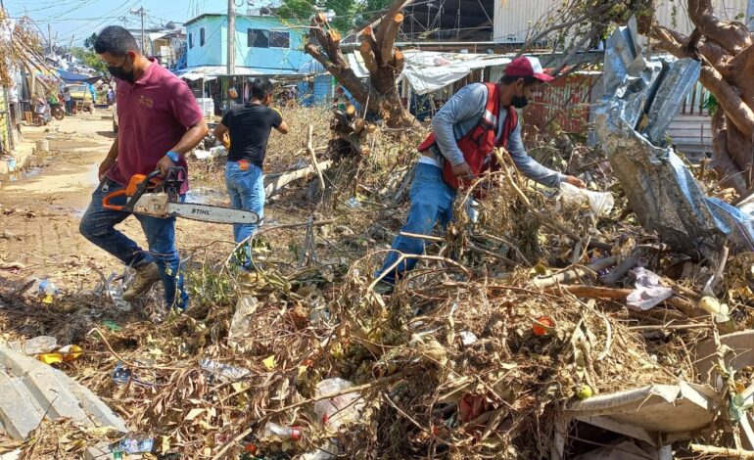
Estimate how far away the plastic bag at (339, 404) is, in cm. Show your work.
Edge pixels: (336, 377), (336, 430)
Actual size ≈ 22.6 cm
Apparent size = 430 - 377 = 53 px
Focal length ≈ 650 px
Depth = focal length × actual size / apparent size = 650 × 22.6 / 53 = 277.2 cm
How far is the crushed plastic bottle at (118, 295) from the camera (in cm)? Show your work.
Edge pixels: (111, 283), (125, 311)
Actual size ≈ 21.7 cm
Apparent size = √((125 - 111)² + (311 - 283)²) = 31 px
Depth = focal length × actual size / apparent size = 650 × 21.7 / 31 = 455.0 cm
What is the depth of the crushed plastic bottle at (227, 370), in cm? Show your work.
Edge pixels: (198, 361), (249, 375)
Actual size ≈ 24.6 cm
Apparent size = √((249 - 198)² + (375 - 361)²) = 53 px
Depth = focal length × actual size / apparent size = 650 × 24.6 / 53 = 301.7 cm
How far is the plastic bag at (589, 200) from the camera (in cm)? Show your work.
Edge pixels: (557, 194), (613, 206)
Actual size ≈ 31.6 cm
Apparent size = √((613 - 557)² + (206 - 194)²) = 57 px
Depth = focal length × actual size / apparent size = 650 × 31.6 / 57 = 360.4 cm
